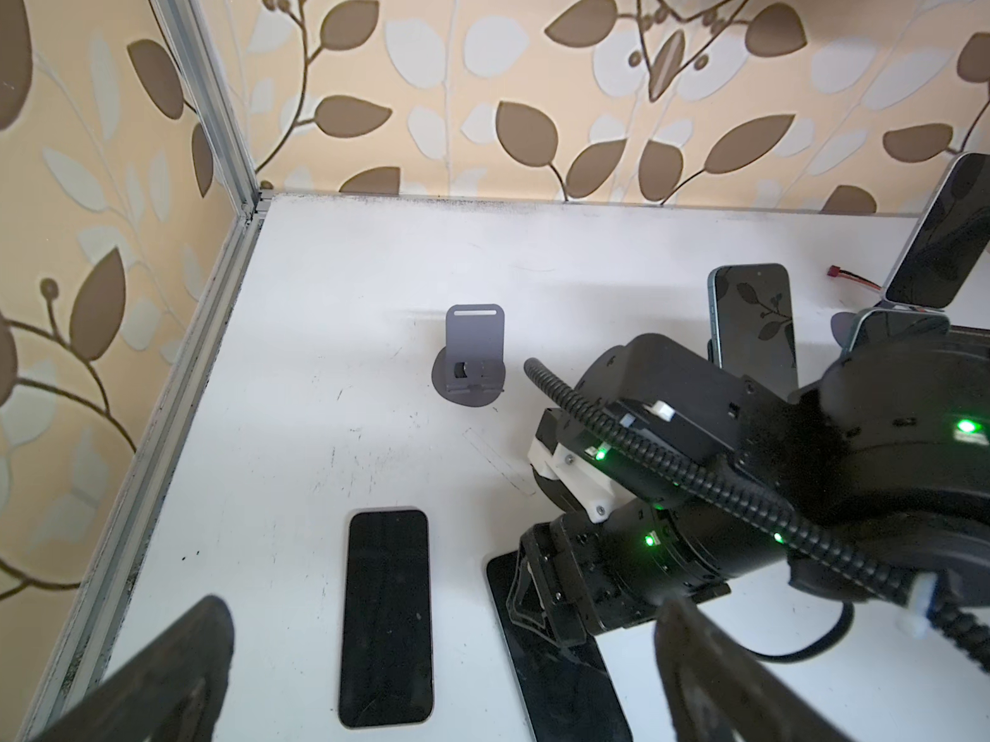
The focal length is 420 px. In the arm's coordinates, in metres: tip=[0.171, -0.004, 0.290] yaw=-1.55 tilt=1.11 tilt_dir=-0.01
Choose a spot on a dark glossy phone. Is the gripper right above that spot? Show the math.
Dark glossy phone: pixel (385, 693)
Where the gripper would land: (422, 688)
Error right in the picture ≈ -0.027 m
Error up in the picture ≈ -0.003 m
Picture right, in the arm's axes = (cos(yaw), sin(yaw)) = (cos(-1.55), sin(-1.55)) = (0.021, -1.000)
Picture up, in the arm's axes = (-sin(yaw), cos(yaw)) = (1.000, 0.021)
Move = error right * picture right + error up * picture up = -0.027 * (0.021, -1.000) + (-0.003) * (1.000, 0.021) = (-0.004, 0.027) m
Goal = tip + move = (0.171, -0.004) + (-0.004, 0.027) = (0.167, 0.023) m
Length of the move = sqrt((-0.004)^2 + 0.027^2) = 0.027 m
Lined up (within 0.02 m)? 0.027 >= 0.02, so no
